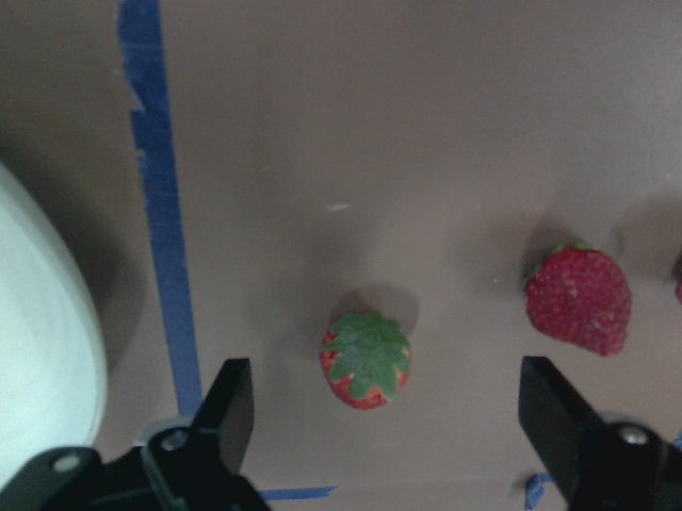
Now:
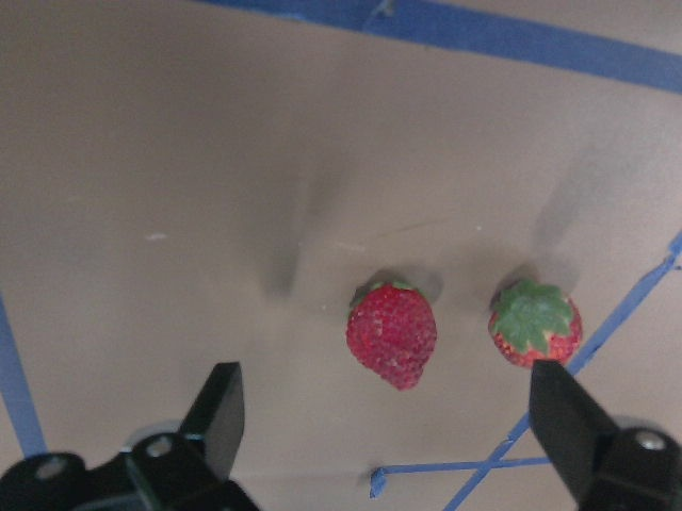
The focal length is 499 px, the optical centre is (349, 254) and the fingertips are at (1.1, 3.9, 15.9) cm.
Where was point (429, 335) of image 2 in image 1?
[626, 296]
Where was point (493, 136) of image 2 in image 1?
out of view
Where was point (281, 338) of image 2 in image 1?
[449, 318]
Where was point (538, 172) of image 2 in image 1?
out of view
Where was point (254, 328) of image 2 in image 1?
[422, 308]
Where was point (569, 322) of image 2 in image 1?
out of view
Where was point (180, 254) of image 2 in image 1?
[360, 227]
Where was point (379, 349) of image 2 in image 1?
[575, 312]
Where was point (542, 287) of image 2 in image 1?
out of view
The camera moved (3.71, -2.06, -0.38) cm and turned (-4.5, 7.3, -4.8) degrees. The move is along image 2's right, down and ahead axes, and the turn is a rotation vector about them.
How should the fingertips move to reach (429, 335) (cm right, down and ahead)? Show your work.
Match in image 1: (626, 296)
Lens distortion: small
Without the rotation = (626, 296) rotated by (4.5, -7.3, 4.8) degrees = (544, 274)
Shift in x = 544 - 429 = 115 px
Pixels from centre = 544 - 349 = 195 px
Depth = (focal length · move right - pixels from centre · move ahead) / shift = (499 · 3.71 - 195 · (-0.38)) / 115 = (1851.29 - (-74.1)) / 115 = 1925.39 / 115 = 16.7 cm
Right of the camera = (x - centre x) · depth / focal length = (429 - 349) · 16.7 / 499 = 2.7 cm
Down from the camera = (y - centre y) · depth / focal length = (335 - 254) · 16.7 / 499 = 2.7 cm
From the fingertips = (right, down, depth) - fingertips = (2.7, 2.7, 16.7) - (1.1, 3.9, 15.9) = (1.6, -1.2, 0.8) cm
Between the fingers? maybe
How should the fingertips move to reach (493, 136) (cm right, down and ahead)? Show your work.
Match in image 1: out of view, so can't triangulate
Estimated depth ≈ 14.3 cm
Right of the camera = (x - centre x) · depth / focal length = (493 - 349) · 14.3 / 499 = 4.1 cm
Down from the camera = (y - centre y) · depth / focal length = (136 - 254) · 14.3 / 499 = -3.4 cm
From the fingertips = (right, down, depth) - fingertips = (4.1, -3.4, 14.3) - (1.1, 3.9, 15.9) = (3.0, -7.3, -1.6) cm
Between the fingers? no
